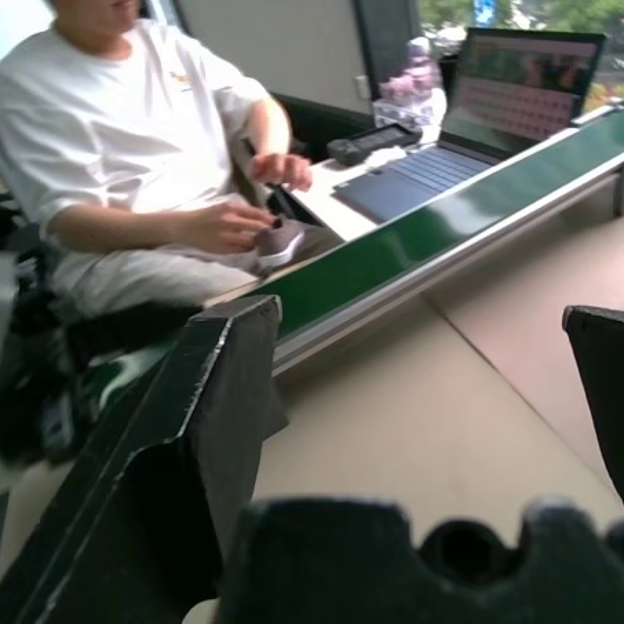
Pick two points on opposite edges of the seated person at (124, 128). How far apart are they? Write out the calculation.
Actual size: about 40.7 cm
Opposite edges: (19, 173), (245, 77)
Size in pixels = sqrt((245 - 19)^2 + (173 - 77)^2) = 246 px
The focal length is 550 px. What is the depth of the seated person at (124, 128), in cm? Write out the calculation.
Depth = focal length * actual size / size in pixels = 550 * 40.7 / 246 = 91.0 cm
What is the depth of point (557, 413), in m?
0.380
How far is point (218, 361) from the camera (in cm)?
7.1
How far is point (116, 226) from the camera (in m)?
0.863
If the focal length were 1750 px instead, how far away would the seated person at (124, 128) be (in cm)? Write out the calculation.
Depth = focal length * actual size / size in pixels = 1750 * 40.7 / 246 = 289.5 cm
